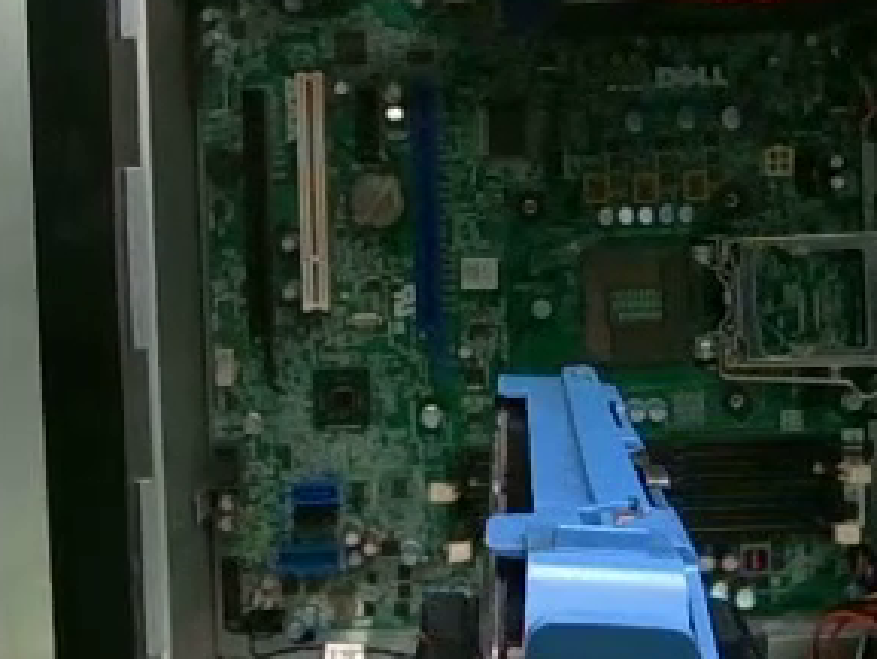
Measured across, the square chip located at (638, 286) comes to four centimetres.
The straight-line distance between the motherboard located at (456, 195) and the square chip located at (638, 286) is eight centimetres.
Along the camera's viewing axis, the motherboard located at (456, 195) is forty-four centimetres out.
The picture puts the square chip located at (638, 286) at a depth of forty-four centimetres.
